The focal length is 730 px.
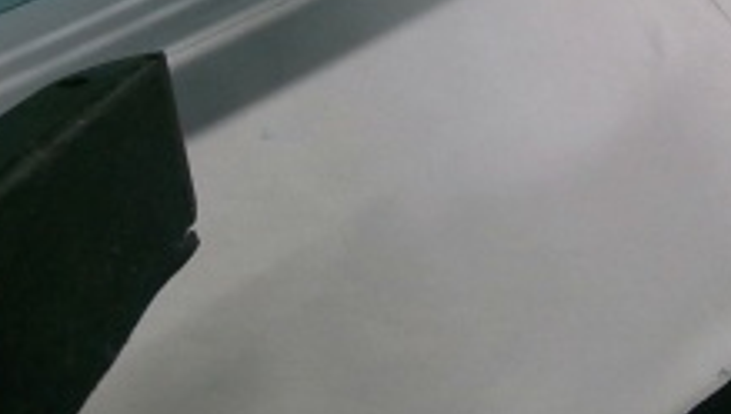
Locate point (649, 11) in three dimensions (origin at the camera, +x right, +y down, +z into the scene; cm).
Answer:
(6.2, -4.3, 14.8)

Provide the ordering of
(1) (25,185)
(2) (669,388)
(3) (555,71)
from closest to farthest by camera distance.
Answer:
(1) (25,185)
(2) (669,388)
(3) (555,71)

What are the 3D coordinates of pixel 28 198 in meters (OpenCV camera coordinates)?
(-0.028, -0.001, 0.067)

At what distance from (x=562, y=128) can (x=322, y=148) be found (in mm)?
47

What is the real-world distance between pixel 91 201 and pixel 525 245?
0.266ft

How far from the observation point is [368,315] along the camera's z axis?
131 millimetres

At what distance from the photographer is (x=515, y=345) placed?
128mm

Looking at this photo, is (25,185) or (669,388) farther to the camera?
(669,388)

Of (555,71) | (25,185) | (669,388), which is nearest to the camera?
(25,185)

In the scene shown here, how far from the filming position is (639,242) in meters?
0.132

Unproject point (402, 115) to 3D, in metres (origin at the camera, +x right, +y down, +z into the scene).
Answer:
(0.008, -0.018, 0.143)

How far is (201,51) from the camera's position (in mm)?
148

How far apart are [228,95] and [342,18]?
2.8 centimetres

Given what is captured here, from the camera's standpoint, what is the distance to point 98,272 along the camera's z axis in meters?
0.077

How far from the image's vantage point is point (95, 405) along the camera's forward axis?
12.9cm

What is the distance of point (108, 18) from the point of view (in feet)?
0.495

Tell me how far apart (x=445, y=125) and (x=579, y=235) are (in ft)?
0.110

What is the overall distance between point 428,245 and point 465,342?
1.9 cm

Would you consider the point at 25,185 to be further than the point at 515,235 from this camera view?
No

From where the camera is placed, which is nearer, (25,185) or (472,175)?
(25,185)

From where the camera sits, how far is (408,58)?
0.146m

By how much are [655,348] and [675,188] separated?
0.032m

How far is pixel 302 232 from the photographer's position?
136 mm
